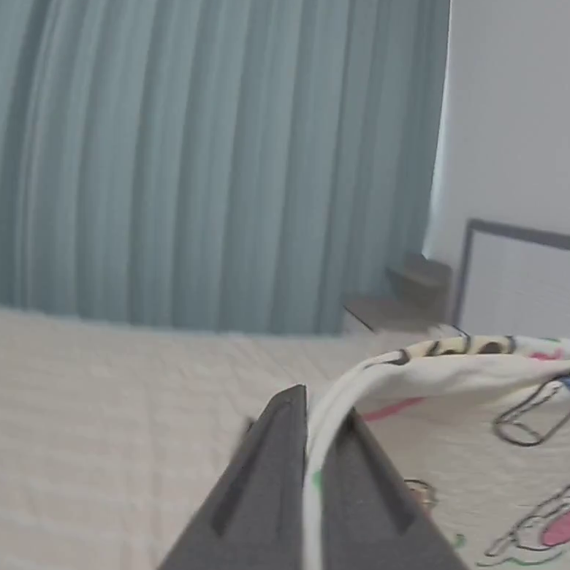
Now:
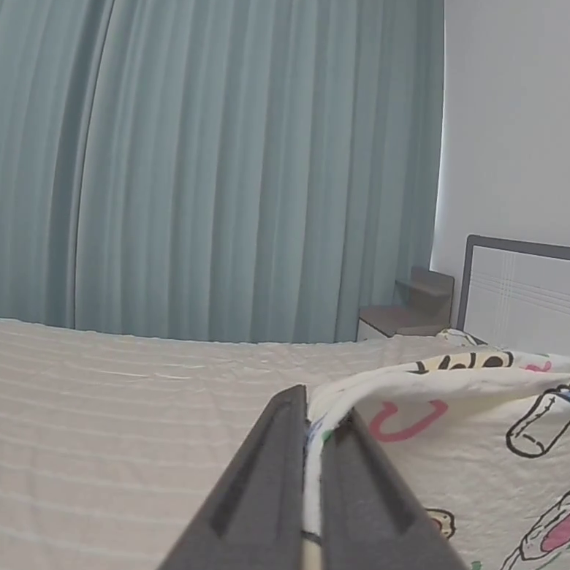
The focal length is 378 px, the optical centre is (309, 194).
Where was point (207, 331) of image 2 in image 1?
[170, 313]
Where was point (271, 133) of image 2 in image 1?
[248, 94]
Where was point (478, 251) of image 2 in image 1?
[479, 238]
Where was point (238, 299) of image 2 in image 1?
[205, 280]
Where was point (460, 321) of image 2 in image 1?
[455, 316]
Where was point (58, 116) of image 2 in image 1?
[12, 72]
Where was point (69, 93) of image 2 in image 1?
[25, 46]
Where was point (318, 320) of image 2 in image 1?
[296, 307]
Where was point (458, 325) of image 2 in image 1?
[452, 320]
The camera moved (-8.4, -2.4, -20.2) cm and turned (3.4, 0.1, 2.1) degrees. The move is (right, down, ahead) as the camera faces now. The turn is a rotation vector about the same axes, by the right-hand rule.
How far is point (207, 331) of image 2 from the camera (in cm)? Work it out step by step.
Match in image 1: (170, 313)
Lens distortion: too large to triangulate
Depth ≈ 153.7 cm
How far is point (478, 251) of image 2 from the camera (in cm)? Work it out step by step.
Match in image 1: (479, 238)
Lens distortion: too large to triangulate
Depth ≈ 153.2 cm
